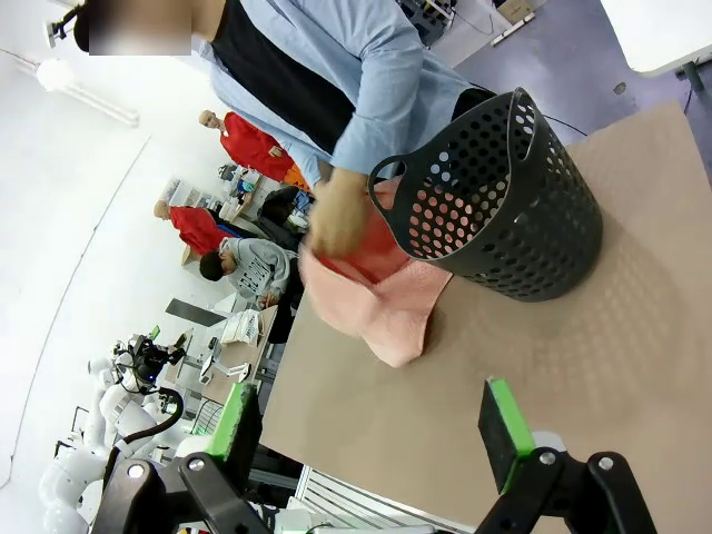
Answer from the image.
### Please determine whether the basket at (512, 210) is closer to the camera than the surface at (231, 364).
yes

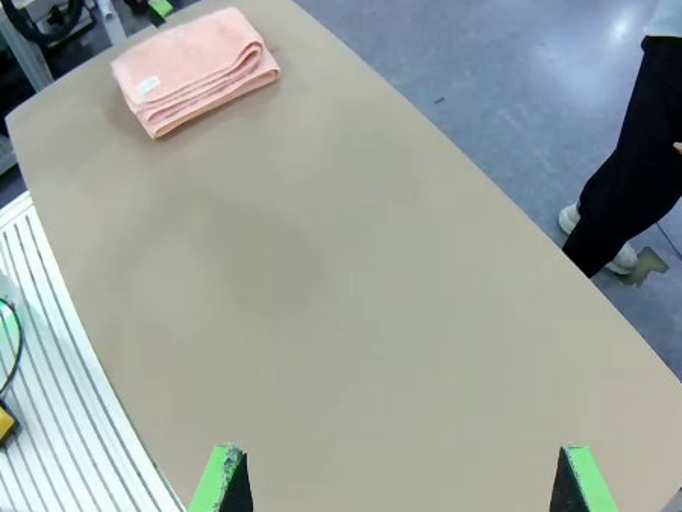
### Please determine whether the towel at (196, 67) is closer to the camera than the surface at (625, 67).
yes

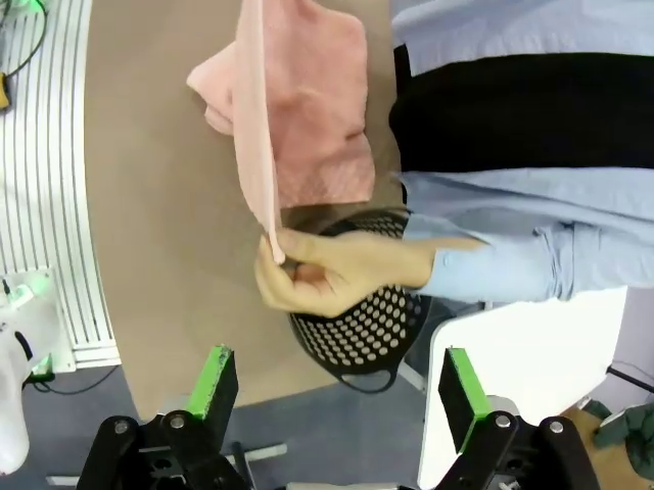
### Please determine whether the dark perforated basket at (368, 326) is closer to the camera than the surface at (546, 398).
yes

